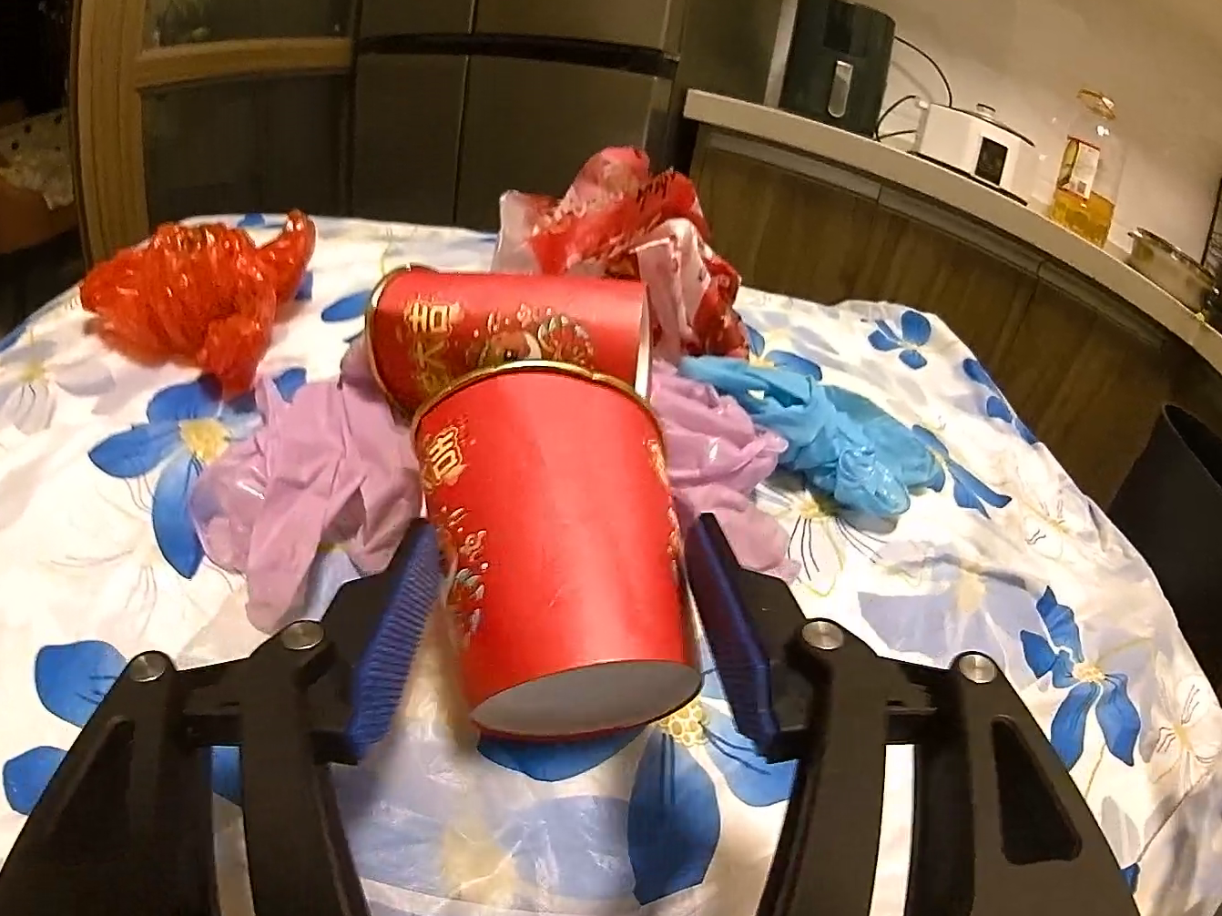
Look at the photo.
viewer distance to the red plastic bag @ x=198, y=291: 0.208 metres.
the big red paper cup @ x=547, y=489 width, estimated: 0.051 metres.
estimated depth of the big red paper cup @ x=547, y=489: 0.116 metres.
